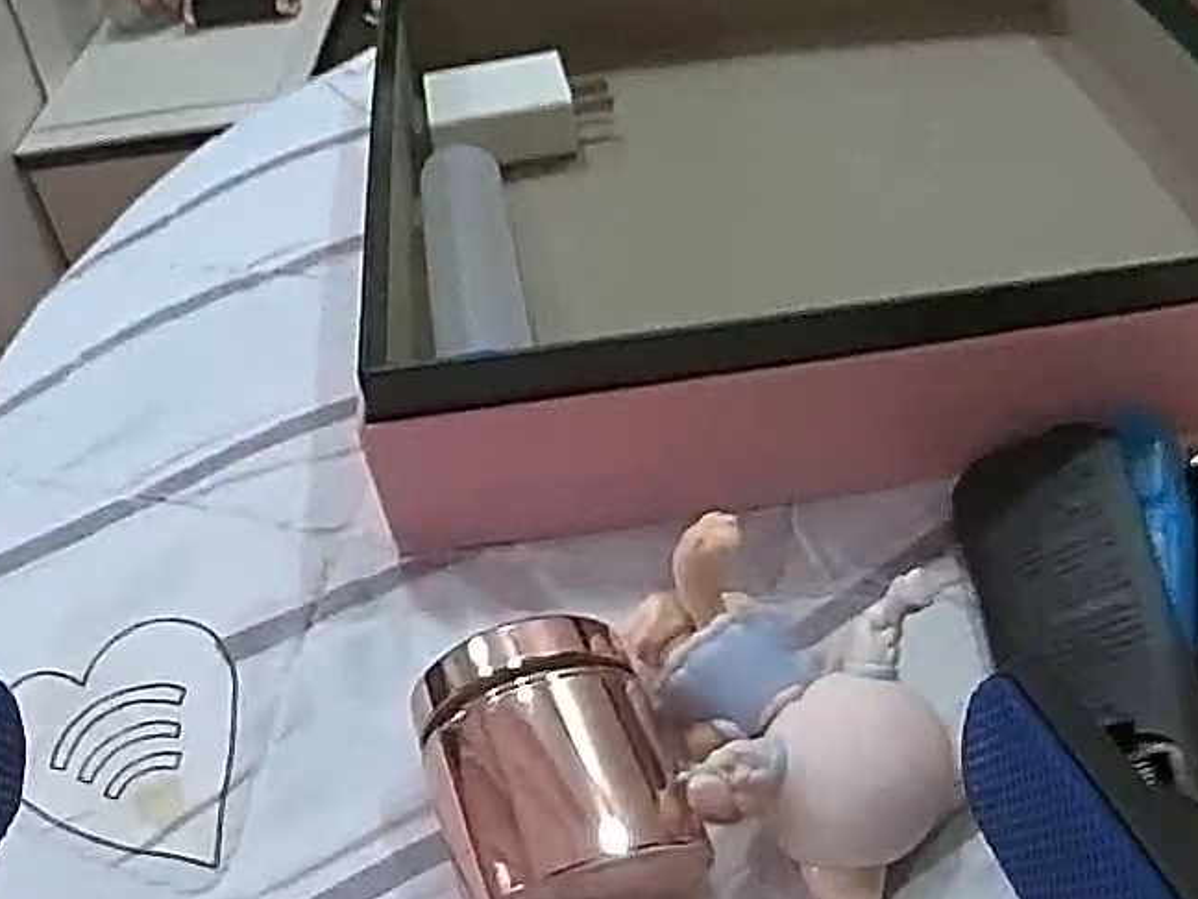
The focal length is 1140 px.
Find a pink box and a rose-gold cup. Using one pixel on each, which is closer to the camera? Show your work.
Pink box: at (904, 191), depth ~ 35.4 cm
Rose-gold cup: at (535, 726), depth ~ 19.7 cm
Compare the depths: 19.7 < 35.4
Closer: rose-gold cup
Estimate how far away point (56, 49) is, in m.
1.141
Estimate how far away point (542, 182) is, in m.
0.380
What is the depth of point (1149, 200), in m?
0.333
